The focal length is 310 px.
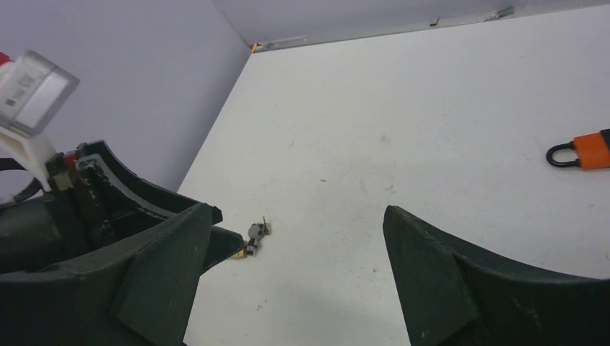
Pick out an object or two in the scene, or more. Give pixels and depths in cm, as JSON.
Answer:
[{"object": "orange padlock", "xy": [588, 151], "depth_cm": 36.7}]

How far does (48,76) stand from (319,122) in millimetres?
503

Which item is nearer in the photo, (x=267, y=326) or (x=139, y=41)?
(x=267, y=326)

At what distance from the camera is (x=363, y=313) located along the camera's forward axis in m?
0.424

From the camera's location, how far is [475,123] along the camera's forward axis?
1.556ft

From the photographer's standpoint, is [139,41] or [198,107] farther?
[198,107]

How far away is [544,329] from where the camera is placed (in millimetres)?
56

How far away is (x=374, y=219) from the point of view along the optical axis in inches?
18.93

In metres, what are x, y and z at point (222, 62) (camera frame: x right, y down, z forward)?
(-0.226, -0.310, 0.878)

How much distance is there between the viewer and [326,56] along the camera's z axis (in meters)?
0.730

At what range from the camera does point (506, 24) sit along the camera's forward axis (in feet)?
1.739

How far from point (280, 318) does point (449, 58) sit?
52.7 centimetres

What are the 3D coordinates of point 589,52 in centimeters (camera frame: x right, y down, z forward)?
(40.9, -17.0, 44.0)

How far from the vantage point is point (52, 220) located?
7.16 inches

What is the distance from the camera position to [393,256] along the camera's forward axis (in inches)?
5.31

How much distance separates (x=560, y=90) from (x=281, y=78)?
551 millimetres

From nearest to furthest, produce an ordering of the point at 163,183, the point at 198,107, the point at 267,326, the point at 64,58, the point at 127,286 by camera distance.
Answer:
the point at 127,286, the point at 267,326, the point at 64,58, the point at 163,183, the point at 198,107

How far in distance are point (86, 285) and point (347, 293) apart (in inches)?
16.78
